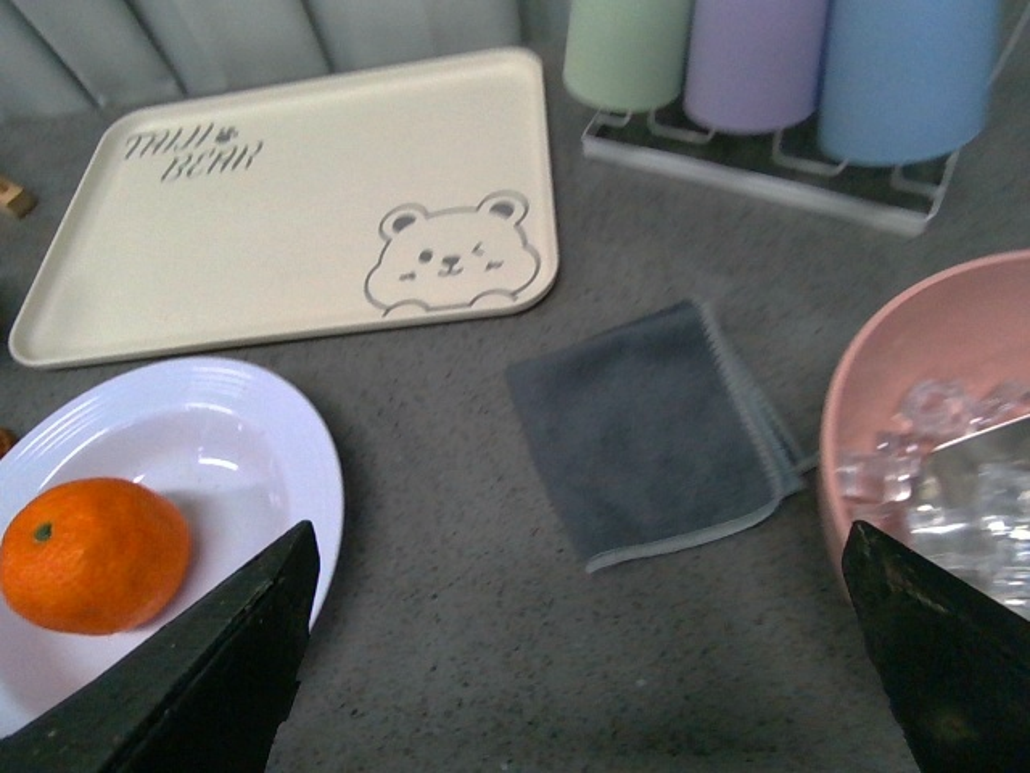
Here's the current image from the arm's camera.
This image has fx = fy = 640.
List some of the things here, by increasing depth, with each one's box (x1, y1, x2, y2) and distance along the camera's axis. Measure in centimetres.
1. metal scoop: [922, 415, 1030, 507]; 26.3 cm
2. pink bowl: [819, 250, 1030, 572]; 26.8 cm
3. orange fruit: [0, 478, 192, 635]; 28.2 cm
4. blue cup: [818, 0, 999, 166]; 30.6 cm
5. gray cloth: [507, 303, 805, 572]; 33.1 cm
6. white plate: [0, 358, 343, 738]; 36.3 cm
7. green cup: [563, 0, 692, 113]; 36.8 cm
8. cup rack: [583, 103, 958, 237]; 41.5 cm
9. cream tray: [8, 48, 558, 367]; 46.3 cm

